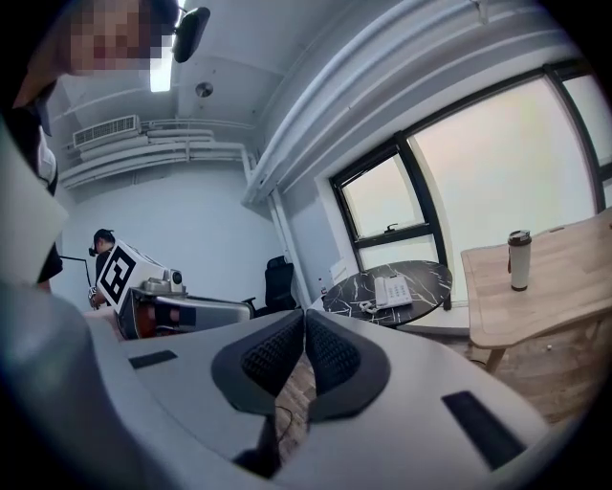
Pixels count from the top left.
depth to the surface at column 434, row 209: 94.4 cm.
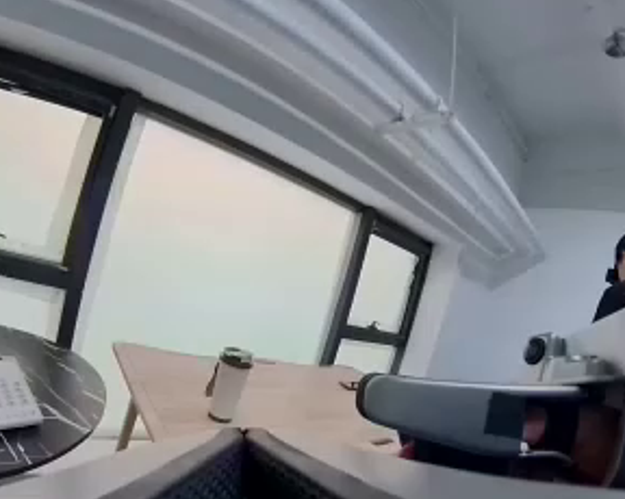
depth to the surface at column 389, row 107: 145.7 cm.
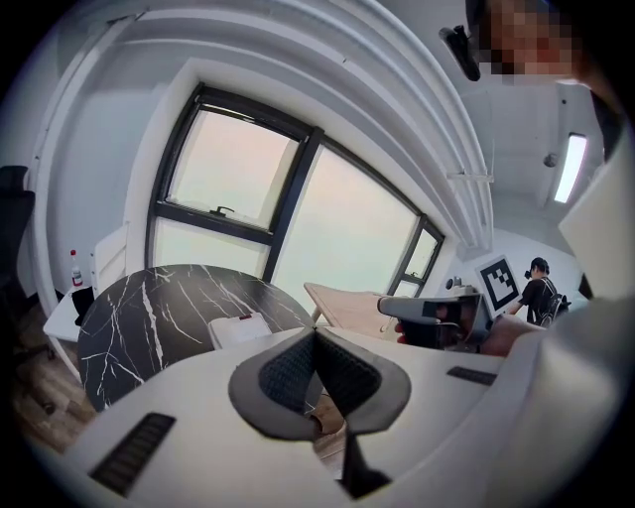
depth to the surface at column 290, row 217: 104.1 cm.
